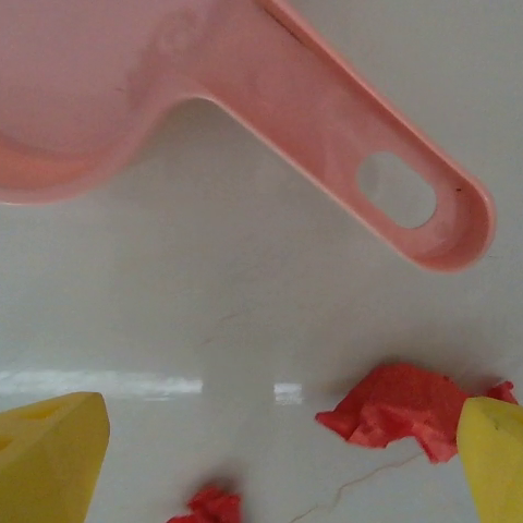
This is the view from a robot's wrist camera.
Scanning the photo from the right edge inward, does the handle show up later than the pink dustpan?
no
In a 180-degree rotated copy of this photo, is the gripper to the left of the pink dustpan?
yes
